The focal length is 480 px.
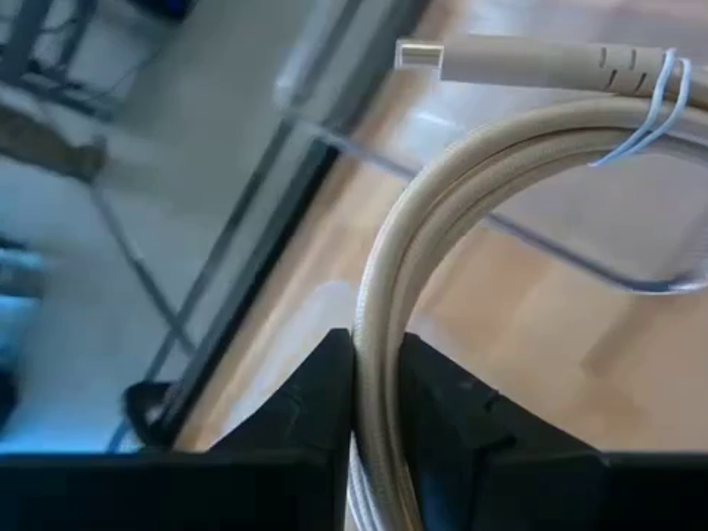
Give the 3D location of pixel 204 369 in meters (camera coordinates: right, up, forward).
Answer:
(-0.144, -0.100, 0.451)

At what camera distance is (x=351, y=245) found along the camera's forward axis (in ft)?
1.240

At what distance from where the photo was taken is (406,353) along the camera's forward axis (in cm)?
9.4

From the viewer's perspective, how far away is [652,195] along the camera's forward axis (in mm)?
257

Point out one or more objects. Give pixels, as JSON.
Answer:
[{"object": "thin tie", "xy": [658, 102]}]

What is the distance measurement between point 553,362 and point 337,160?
229mm

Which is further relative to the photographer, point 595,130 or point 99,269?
point 99,269

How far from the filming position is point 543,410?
27.4 centimetres

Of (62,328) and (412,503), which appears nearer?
(412,503)

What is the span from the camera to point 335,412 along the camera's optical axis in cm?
6.9

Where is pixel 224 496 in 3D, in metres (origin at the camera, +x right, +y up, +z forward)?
(-0.010, -0.017, 0.035)

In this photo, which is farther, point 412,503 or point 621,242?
point 621,242

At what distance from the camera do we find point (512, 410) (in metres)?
0.070

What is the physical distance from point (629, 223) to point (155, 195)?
2.241 metres

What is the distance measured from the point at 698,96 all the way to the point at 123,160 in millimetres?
2735

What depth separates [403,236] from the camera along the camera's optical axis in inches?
4.32

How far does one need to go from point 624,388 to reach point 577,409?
26mm

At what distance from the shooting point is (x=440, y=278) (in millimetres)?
326
